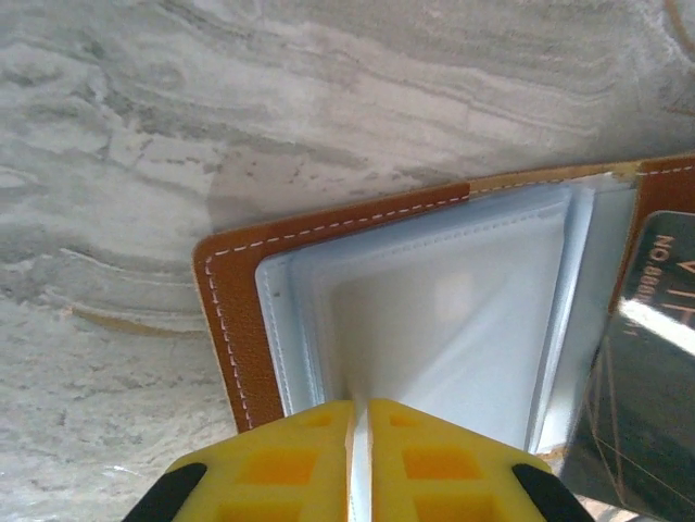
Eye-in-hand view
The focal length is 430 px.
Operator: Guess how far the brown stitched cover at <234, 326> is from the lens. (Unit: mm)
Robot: 80 mm.
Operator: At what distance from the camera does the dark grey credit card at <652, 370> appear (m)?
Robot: 0.103 m.
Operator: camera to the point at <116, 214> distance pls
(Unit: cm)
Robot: 7.1 cm.
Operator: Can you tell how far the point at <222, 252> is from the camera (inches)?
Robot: 3.1 in.
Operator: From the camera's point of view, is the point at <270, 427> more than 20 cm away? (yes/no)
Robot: No.
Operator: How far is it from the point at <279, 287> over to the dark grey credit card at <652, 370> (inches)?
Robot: 3.6 in.
